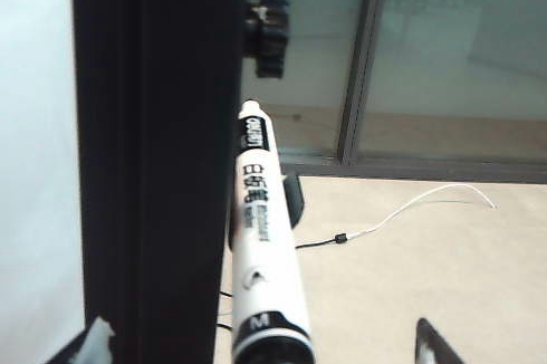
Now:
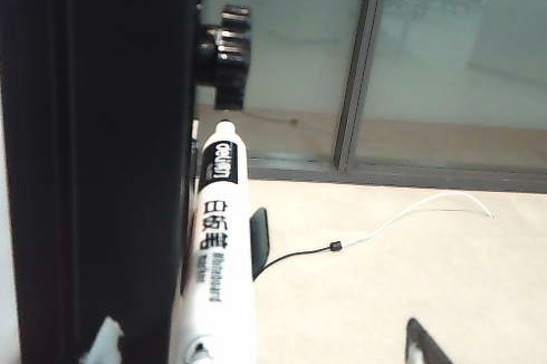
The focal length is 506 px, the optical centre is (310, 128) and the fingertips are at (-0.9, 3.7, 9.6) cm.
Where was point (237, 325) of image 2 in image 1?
[285, 259]
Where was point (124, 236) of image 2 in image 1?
[185, 186]
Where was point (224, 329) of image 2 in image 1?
[275, 262]
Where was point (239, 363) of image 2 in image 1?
[290, 287]
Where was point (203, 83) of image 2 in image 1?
[248, 54]
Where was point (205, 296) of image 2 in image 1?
[256, 237]
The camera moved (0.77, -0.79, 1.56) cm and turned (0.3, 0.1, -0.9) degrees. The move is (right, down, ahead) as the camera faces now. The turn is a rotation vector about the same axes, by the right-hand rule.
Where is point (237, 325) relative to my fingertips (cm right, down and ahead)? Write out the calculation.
Match in image 1: (285, 259)
Lens distortion: small
Without the rotation = (285, 259) rotated by (-0.3, -0.1, 0.9) degrees = (282, 261)
Parallax in y = 261 − 325 = -64 px
Pixels from centre = 261 − 128 = 133 px
Depth = (focal length × move down − pixels from centre × move ahead) ÷ parallax = (506 × (-0.79) − 133 × 1.56) ÷ (-64) = (-399.74 − 207.48) ÷ (-64) = -607.22 ÷ (-64) = 9.5 cm
Right of the camera = (x − centre x) × depth ÷ focal length = (237 − 310) × 9.5 ÷ 506 = -1.4 cm
Down from the camera = (y − centre y) × depth ÷ focal length = (325 − 128) × 9.5 ÷ 506 = 3.7 cm
From the fingertips = (right, down, depth) − fingertips = (-1.4, 3.7, 9.5) − (-0.9, 3.7, 9.6) = (-0.5, 0.0, -0.1) cm
Would the fingertips close on that exact spot? yes
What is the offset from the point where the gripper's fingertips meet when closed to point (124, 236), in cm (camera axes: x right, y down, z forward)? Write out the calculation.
Match in image 1: (185, 186)
Lens distortion: small
Without the rotation = (185, 186) rotated by (-0.3, -0.1, 0.9) degrees = (183, 187)
Parallax in x = 183 − 124 = 59 px
Pixels from centre = 183 − 310 = -127 px
Depth = (focal length × move right − pixels from centre × move ahead) ÷ parallax = (506 × 0.77 − (-127) × 1.56) ÷ 59 = (389.62 − (-198.12)) ÷ 59 = 587.74 ÷ 59 = 10.0 cm
Right of the camera = (x − centre x) × depth ÷ focal length = (124 − 310) × 10.0 ÷ 506 = -3.7 cm
Down from the camera = (y − centre y) × depth ÷ focal length = (236 − 128) × 10.0 ÷ 506 = 2.1 cm
From the fingertips = (right, down, depth) − fingertips = (-3.7, 2.1, 10.0) − (-0.9, 3.7, 9.6) = (-2.8, -1.6, 0.4) cm
Would the fingertips close on that exact spot? maybe
